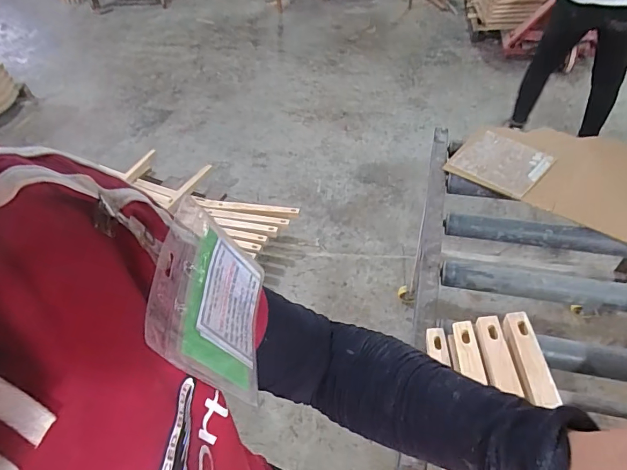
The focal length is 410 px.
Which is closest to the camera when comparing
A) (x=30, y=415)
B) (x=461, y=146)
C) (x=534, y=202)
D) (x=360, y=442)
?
(x=30, y=415)

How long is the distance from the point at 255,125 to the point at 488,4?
1.558 m

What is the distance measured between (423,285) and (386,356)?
22.06 inches

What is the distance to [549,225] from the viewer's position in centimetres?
89.6

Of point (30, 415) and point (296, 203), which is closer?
point (30, 415)

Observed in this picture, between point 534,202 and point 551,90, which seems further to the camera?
point 551,90

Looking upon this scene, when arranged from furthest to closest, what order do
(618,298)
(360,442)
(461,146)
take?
(360,442) > (461,146) > (618,298)

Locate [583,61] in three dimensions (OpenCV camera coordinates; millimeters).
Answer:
(1529, -984, 2258)

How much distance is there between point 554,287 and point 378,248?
98.5cm

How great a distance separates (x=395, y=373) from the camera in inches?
11.29

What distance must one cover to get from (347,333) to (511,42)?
263.5 centimetres

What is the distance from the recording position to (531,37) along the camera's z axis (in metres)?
2.189

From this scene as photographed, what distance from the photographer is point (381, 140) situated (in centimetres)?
221.9

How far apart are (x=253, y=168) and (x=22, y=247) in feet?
6.833

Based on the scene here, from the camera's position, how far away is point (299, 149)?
2292 millimetres

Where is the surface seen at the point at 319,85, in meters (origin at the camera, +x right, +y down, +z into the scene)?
(0.040, -0.988, 2.695)

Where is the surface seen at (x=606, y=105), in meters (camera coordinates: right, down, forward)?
(1.355, -0.598, 1.842)

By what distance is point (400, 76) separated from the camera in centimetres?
273.9

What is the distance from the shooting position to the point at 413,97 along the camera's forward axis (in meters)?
2.483

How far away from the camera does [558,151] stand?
102.0 centimetres

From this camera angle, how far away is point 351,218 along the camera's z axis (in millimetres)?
1959

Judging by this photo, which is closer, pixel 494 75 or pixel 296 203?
pixel 296 203

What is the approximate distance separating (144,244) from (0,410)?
0.270ft
